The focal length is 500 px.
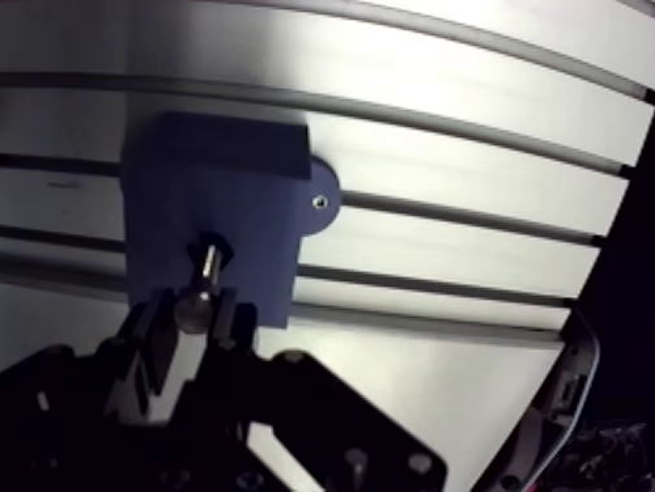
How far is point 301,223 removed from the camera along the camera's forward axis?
0.658 ft

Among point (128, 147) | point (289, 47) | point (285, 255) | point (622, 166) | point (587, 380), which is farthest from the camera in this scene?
point (587, 380)

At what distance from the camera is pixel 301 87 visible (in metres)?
0.239

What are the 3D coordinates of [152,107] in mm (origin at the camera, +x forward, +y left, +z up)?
(240, 89, 72)

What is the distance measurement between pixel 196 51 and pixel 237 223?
95 millimetres

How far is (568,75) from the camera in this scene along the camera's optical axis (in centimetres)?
23.9

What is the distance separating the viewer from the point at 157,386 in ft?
0.467

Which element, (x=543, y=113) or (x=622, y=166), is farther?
(x=622, y=166)

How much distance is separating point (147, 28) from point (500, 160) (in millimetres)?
198

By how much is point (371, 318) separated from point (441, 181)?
0.098 meters

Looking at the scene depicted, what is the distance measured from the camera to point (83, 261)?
28.7 centimetres

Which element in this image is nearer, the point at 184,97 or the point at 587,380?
the point at 184,97

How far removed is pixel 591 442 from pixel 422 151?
6.840ft

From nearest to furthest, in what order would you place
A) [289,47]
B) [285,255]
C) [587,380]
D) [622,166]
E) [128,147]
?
[285,255]
[289,47]
[128,147]
[622,166]
[587,380]

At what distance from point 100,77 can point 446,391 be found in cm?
30.0

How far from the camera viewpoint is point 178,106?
0.789 ft

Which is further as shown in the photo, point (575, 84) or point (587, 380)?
point (587, 380)

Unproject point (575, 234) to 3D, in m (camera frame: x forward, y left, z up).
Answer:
(0.300, -0.163, 0.008)

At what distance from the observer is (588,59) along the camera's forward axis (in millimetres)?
234

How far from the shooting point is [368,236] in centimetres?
28.5

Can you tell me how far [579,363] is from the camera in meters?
0.336

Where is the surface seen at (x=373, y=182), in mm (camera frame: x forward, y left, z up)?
(268, -25, 34)

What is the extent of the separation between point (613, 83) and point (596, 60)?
25mm
